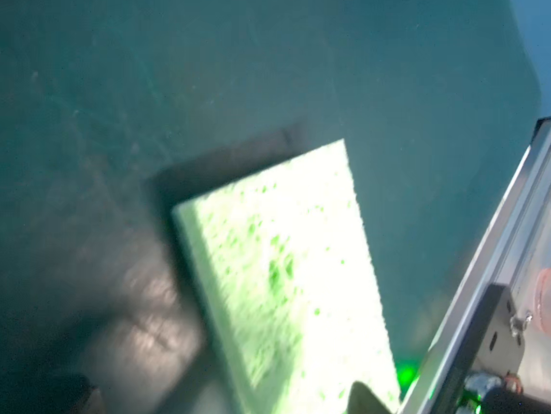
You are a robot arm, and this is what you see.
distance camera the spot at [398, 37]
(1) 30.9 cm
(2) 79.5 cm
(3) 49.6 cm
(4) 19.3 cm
(4)
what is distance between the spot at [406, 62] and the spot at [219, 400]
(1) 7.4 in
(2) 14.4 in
(1)
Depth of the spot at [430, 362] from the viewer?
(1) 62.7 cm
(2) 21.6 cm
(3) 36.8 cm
(2)
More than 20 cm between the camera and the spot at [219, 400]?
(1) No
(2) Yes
(1)
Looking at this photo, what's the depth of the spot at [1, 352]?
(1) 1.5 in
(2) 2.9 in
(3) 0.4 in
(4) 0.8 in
(2)
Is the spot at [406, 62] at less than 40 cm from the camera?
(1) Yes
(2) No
(1)
